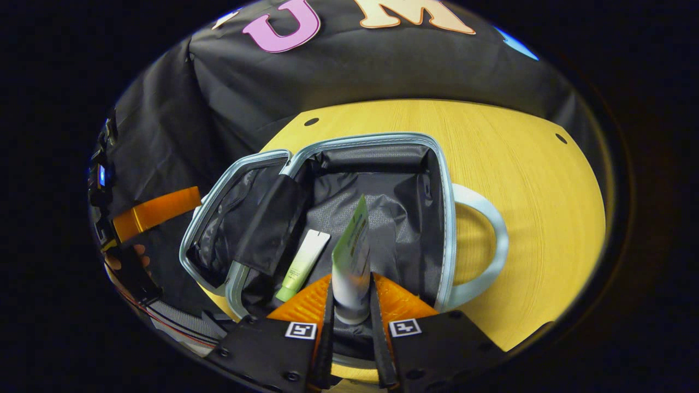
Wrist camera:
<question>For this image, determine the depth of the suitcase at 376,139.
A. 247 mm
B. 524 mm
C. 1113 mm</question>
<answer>A</answer>
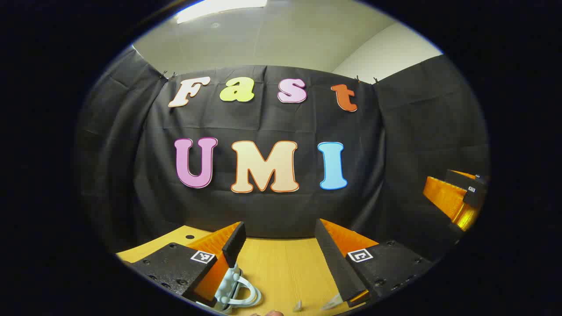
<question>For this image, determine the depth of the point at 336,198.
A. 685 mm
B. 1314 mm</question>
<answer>A</answer>
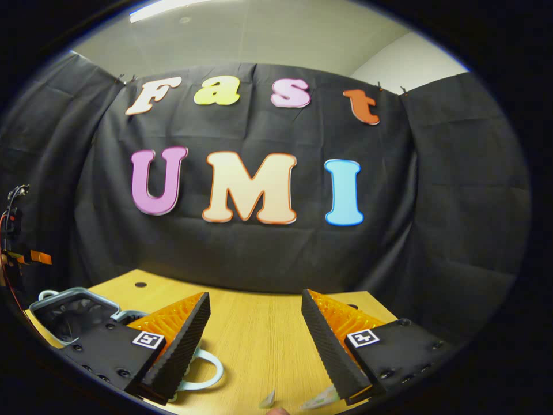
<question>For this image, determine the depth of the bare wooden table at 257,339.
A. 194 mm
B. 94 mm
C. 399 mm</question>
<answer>C</answer>
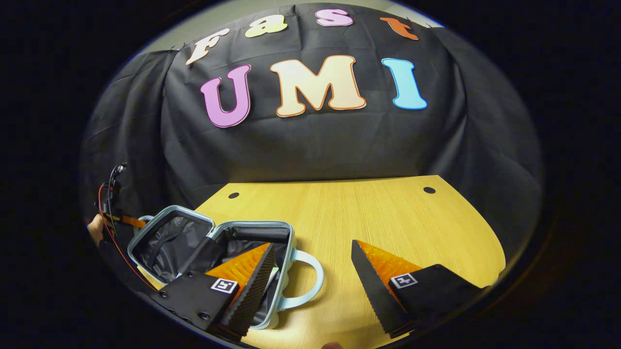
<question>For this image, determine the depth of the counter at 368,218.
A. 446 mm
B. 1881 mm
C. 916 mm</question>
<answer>A</answer>
